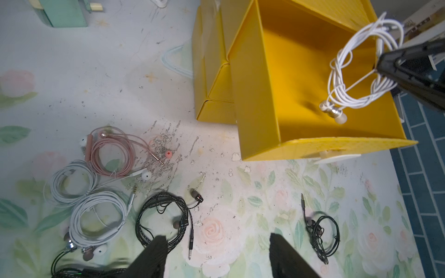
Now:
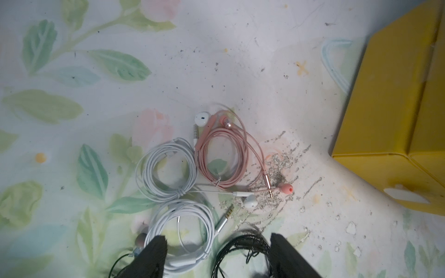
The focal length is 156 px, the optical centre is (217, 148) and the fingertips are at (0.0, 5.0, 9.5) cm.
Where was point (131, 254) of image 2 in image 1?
[66, 251]
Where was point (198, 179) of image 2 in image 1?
[100, 179]
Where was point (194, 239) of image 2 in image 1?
[115, 218]
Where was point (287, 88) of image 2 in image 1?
[145, 94]
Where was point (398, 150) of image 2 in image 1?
[204, 98]
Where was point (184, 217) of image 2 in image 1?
[99, 207]
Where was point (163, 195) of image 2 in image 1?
[73, 200]
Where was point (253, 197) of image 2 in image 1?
[147, 170]
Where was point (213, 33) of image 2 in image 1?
[71, 84]
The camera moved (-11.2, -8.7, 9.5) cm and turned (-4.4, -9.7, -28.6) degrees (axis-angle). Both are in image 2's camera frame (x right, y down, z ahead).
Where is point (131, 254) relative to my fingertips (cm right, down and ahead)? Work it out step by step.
Match in image 1: (66, 251)
Lens distortion: small
Without the rotation = (66, 251) rotated by (4.4, 9.7, 28.6) degrees = (91, 158)
Parallax in y = 158 - 254 = -96 px
Pixels from centre = 158 - 148 = 10 px
Depth = (focal length × move down - pixels from centre × move ahead) / parallax = (156 × (-8.7) - 10 × 9.5) / (-96) = (-1357.2 - 95) / (-96) = -1452.2 / (-96) = 15.1 cm
Right of the camera ≈ -8.2 cm
Down from the camera ≈ 9.5 cm
From the fingertips = (right, down, depth) - fingertips = (-8.2, 9.5, 15.1) - (0.0, 5.0, 9.5) = (-8.2, 4.5, 5.6) cm
Would closing now pinch that exact spot? no
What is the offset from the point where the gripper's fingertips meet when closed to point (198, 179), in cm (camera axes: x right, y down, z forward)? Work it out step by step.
Match in image 1: (100, 179)
Lens distortion: small
Without the rotation = (100, 179) rotated by (4.4, 9.7, 28.6) degrees = (138, 117)
Parallax in y = 117 - 179 = -62 px
Pixels from centre = 117 - 148 = -31 px
Depth = (focal length × move down - pixels from centre × move ahead) / parallax = (156 × (-8.7) - (-31) × 9.5) / (-62) = (-1357.2 - (-294.5)) / (-62) = -1062.7 / (-62) = 17.1 cm
Right of the camera ≈ -2.0 cm
Down from the camera ≈ 3.2 cm
From the fingertips = (right, down, depth) - fingertips = (-2.0, 3.2, 17.1) - (0.0, 5.0, 9.5) = (-2.0, -1.8, 7.6) cm
Would closing now pinch that exact spot? no
